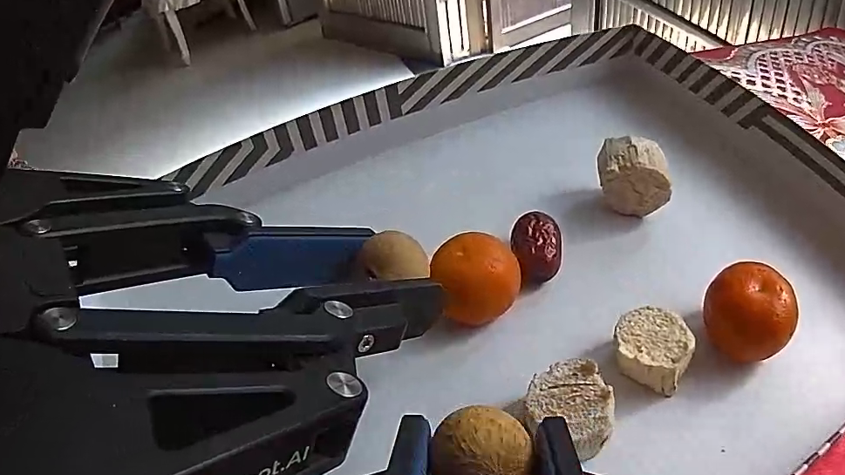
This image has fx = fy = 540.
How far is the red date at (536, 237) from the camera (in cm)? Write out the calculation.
True size ≈ 2.7 cm
Edges: (536, 211), (536, 282)
Size in pixels = 282 - 211 = 71 px
Depth = focal length × true size / size in pixels = 540 × 2.7 / 71 = 20.5 cm
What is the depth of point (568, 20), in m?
2.08
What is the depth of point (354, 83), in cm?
186.4
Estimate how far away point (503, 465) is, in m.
0.11
